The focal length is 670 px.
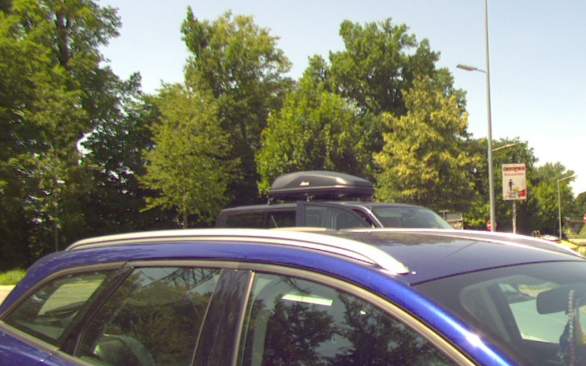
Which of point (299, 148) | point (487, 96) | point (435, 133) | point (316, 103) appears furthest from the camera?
point (316, 103)

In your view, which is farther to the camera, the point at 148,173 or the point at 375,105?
the point at 375,105

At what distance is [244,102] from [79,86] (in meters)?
16.2

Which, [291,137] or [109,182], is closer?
[291,137]

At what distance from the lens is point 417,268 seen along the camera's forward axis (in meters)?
2.50

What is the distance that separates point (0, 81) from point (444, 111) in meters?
17.5

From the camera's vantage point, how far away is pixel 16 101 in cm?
2951

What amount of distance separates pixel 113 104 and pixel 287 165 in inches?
540

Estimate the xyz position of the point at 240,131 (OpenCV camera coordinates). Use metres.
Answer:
(-3.43, -3.39, 47.68)

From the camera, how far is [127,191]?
1570 inches

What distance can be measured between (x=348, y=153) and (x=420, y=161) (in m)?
10.7

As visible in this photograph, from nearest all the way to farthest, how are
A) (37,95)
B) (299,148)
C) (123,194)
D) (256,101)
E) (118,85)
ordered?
(37,95)
(299,148)
(123,194)
(118,85)
(256,101)

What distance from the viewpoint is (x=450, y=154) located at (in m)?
24.8

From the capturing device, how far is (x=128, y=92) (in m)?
45.3

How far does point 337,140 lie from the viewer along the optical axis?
3536cm

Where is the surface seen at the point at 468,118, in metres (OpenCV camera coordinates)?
(6.44, -2.28, 23.81)

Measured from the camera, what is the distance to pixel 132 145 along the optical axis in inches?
1567

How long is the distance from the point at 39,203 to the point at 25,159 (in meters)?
3.89

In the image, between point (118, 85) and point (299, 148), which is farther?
point (118, 85)

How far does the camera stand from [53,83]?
33.7 m

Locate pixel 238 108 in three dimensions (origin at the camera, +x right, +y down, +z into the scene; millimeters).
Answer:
(-3330, -4693, 45066)

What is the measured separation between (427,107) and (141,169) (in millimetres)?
19881

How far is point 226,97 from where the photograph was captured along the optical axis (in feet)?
153
